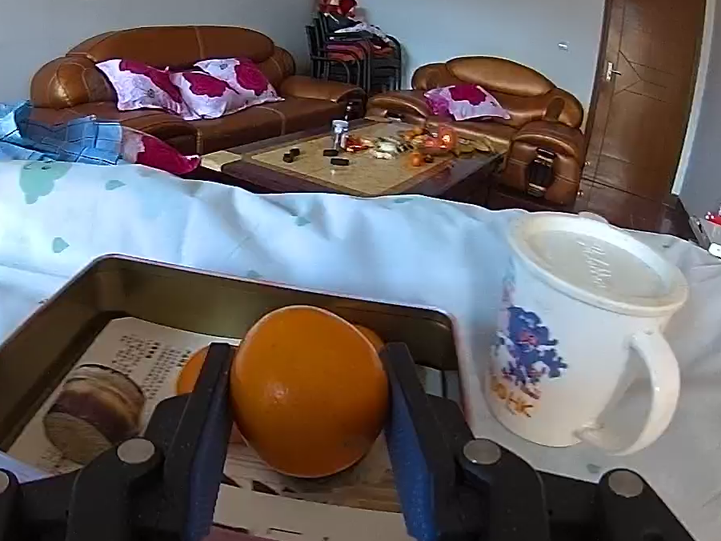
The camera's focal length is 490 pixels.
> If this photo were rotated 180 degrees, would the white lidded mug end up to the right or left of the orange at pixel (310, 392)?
left
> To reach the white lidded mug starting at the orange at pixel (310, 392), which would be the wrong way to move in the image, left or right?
left
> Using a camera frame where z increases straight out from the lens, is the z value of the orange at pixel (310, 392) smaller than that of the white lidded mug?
yes
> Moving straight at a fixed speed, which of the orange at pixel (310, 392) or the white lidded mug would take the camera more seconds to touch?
the white lidded mug
